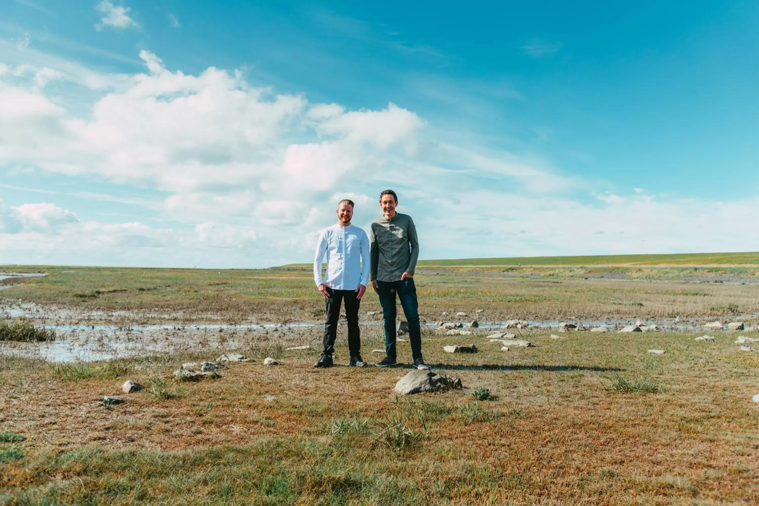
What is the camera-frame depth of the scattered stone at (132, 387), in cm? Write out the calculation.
Edges: (122, 390), (142, 385)
Real span across the line of sight ~ 29.4 cm
Span in pixels = sqrt((142 - 122)**2 + (390 - 385)**2) = 21 px
Focal length ~ 460 px
Distance from the camera = focal length * real span / span in pixels = 460 * 29.4 / 21 = 644.0 cm
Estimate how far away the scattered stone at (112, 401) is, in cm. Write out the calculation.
Edges: (98, 401), (123, 399)
Real span across the line of sight ~ 31.0 cm
Span in pixels = sqrt((123 - 98)**2 + (401 - 399)**2) = 25 px
Distance from the camera = focal length * real span / span in pixels = 460 * 31.0 / 25 = 570.4 cm
